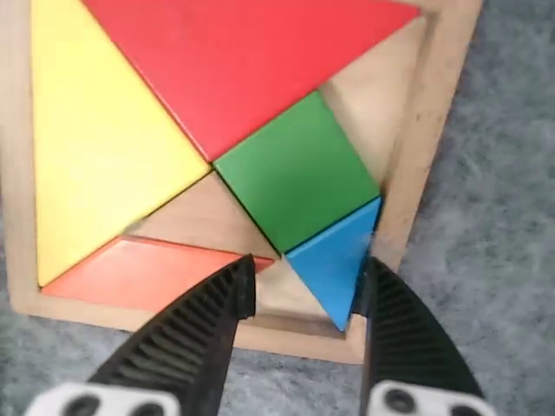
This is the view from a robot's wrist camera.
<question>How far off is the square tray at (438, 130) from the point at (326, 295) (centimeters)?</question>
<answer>6.3 cm</answer>
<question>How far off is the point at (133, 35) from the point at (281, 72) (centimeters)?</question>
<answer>4.2 cm</answer>
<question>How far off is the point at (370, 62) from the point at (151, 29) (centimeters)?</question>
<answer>6.2 cm</answer>
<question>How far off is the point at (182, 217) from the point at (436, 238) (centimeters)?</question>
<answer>8.3 cm</answer>
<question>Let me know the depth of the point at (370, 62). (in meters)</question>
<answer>0.112 m</answer>
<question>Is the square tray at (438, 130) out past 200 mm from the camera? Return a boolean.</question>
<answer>false</answer>
